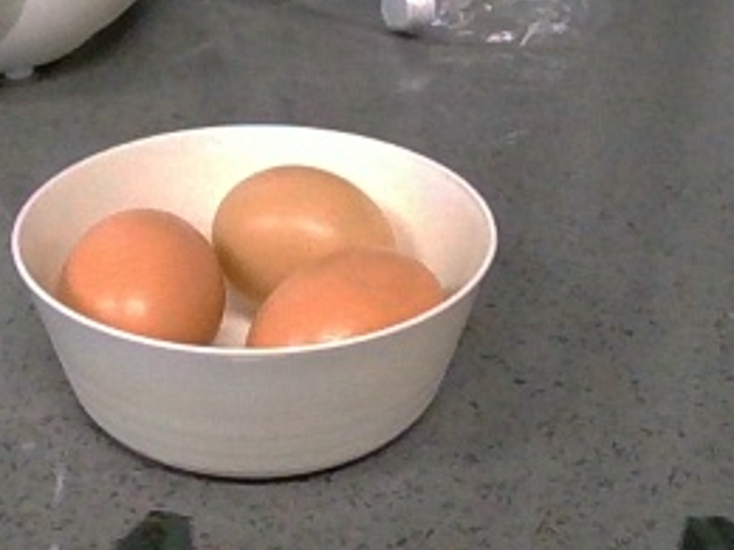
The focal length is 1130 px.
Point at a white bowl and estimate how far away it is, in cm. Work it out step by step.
Location: (218, 407)
Edges: (35, 301), (470, 301)
Apparent size = 470 − 35 = 435 px
Real size ≈ 9.5 cm
Depth = focal length × real size / apparent size = 1130 × 9.5 / 435 = 24.7 cm
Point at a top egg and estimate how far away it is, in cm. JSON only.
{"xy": [286, 215], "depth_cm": 29.5}
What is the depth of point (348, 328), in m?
0.25
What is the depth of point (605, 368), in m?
0.31
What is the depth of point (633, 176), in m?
0.42
